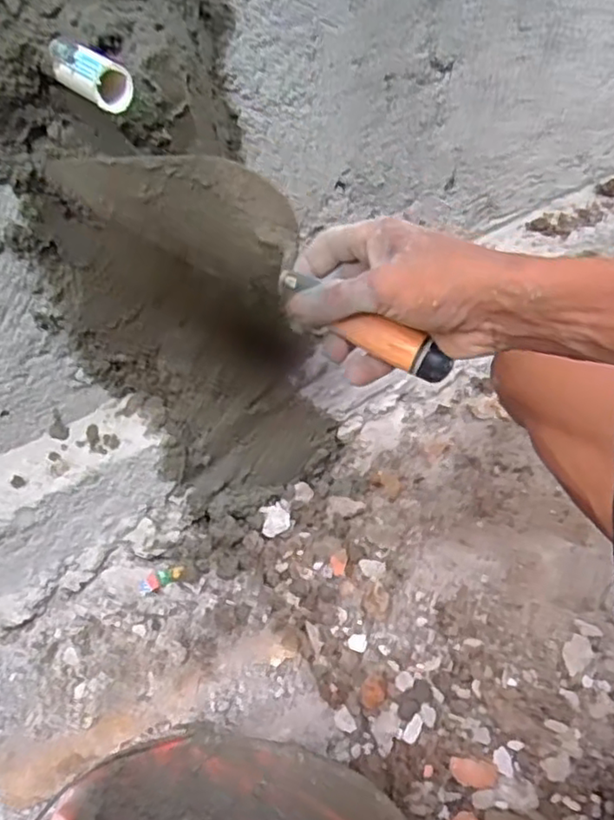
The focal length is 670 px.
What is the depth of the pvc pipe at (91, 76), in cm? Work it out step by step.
Edge pixels: (48, 48), (132, 101)
True size: about 6.2 cm
Size in the image = sqrt((132 - 48)^2 + (101 - 48)^2) = 99 px
Depth = focal length * true size / size in the image = 670 * 6.2 / 99 = 42.0 cm
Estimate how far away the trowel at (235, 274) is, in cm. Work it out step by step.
Edge pixels: (47, 165), (449, 374)
True size: about 30.1 cm
Size in the image = sqrt((449 - 47)^2 + (374 - 165)^2) = 453 px
Depth = focal length * true size / size in the image = 670 * 30.1 / 453 = 44.5 cm
